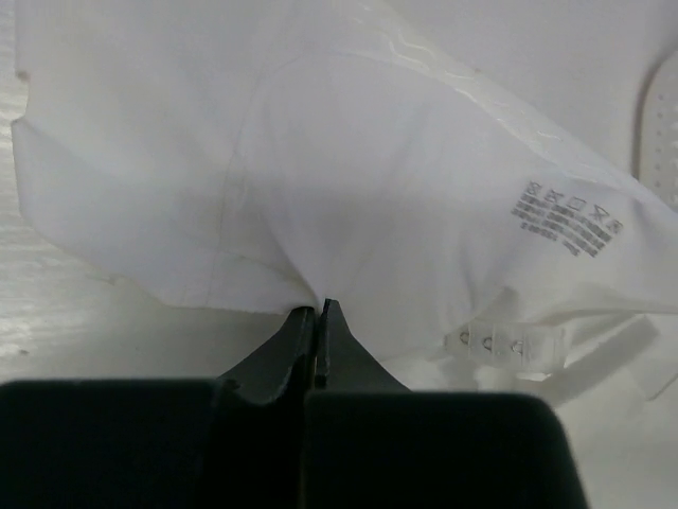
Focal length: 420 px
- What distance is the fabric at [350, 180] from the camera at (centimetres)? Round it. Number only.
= 17
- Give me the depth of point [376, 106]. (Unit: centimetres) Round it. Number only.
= 17
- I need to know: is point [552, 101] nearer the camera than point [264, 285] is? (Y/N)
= N
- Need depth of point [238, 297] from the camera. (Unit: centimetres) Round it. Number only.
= 16
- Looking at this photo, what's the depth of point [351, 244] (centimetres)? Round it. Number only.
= 17
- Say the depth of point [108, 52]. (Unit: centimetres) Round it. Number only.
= 14
